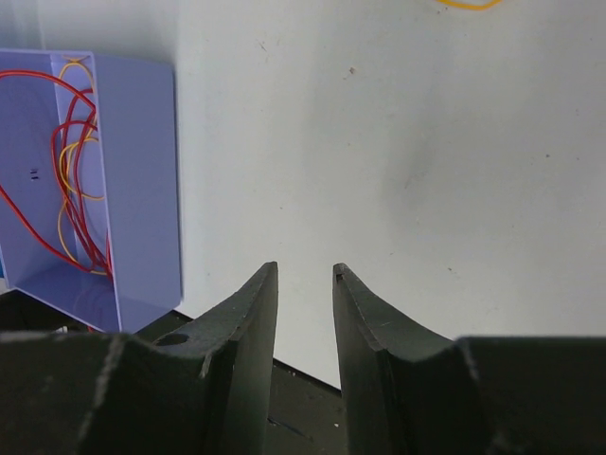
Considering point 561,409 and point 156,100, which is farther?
point 156,100

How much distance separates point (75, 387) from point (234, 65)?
0.923 feet

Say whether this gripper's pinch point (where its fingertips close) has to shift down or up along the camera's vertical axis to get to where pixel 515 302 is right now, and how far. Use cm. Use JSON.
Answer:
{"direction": "down", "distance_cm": 2.9}

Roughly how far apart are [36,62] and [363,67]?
1.056 ft

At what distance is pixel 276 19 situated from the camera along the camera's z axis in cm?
25.1

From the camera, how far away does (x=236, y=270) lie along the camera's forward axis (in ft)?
1.078

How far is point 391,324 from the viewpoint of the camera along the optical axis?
0.085 metres

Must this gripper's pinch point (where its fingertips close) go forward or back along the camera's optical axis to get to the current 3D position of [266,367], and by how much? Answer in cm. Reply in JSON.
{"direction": "back", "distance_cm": 4.0}

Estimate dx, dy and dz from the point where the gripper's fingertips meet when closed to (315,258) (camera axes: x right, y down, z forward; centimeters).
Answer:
(0.8, 0.5, 14.0)

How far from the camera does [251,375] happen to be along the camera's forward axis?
8.1cm

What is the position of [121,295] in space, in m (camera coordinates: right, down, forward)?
(-0.151, 0.053, 0.300)

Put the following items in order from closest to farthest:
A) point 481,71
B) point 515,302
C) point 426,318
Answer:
point 481,71
point 515,302
point 426,318

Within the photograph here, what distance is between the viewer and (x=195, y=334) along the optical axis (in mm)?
78

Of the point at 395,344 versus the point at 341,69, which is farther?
the point at 341,69

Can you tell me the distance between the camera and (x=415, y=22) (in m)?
0.215

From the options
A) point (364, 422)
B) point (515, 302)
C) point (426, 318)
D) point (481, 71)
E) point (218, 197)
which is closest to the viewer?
point (364, 422)

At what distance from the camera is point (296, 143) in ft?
0.885

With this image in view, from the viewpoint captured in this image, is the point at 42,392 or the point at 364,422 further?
the point at 364,422

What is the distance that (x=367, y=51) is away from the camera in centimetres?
23.1

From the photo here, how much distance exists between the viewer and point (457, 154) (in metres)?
0.224

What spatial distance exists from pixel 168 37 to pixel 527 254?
1.005 feet

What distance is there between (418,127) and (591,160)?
0.093 m

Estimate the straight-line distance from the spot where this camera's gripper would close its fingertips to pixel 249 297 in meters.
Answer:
0.048

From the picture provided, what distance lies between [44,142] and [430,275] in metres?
0.389

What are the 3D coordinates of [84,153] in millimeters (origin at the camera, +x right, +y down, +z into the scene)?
(-227, -78, 374)

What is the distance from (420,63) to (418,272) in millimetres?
133

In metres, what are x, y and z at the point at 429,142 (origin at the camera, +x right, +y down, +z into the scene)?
(0.076, -0.054, 0.229)
